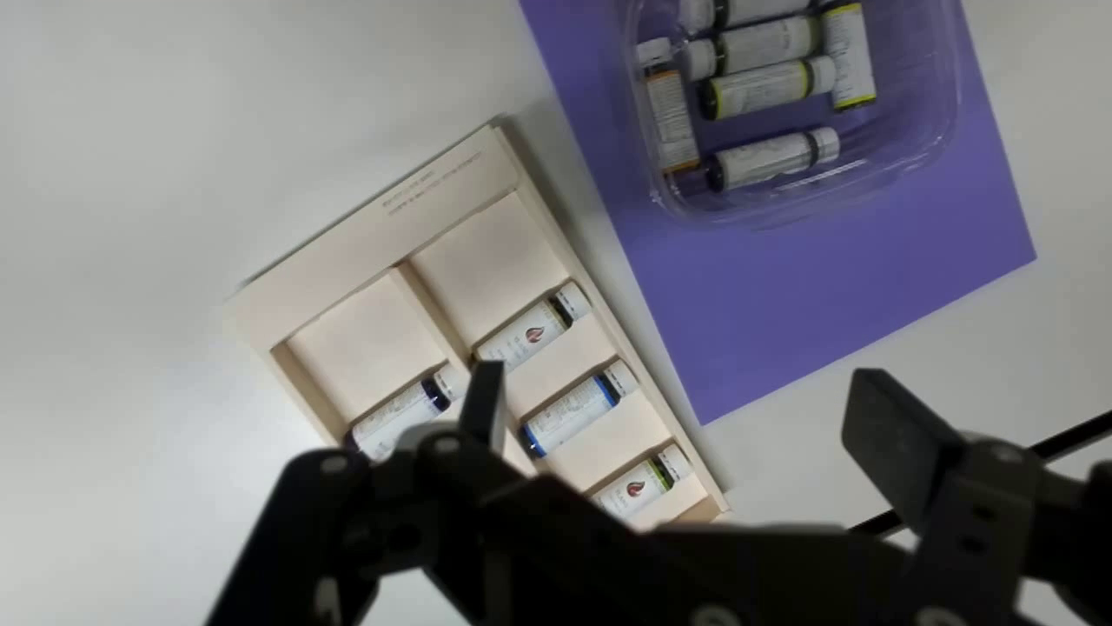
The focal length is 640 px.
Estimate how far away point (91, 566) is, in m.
0.396
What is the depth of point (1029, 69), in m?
0.418
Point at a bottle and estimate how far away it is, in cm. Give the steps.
Location: (569, 417)
Opposite edges: (524, 446), (630, 373)
Size in the image = √((630 - 524)² + (446 - 373)²) = 129 px
Physical size ≈ 8.1 cm
Depth = focal length × physical size / size in the image = 640 × 8.1 / 129 = 40.2 cm
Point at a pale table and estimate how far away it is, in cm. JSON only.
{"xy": [131, 175], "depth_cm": 36.7}
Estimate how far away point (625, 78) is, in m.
0.391
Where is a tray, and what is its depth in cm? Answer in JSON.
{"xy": [486, 269], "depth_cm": 39.3}
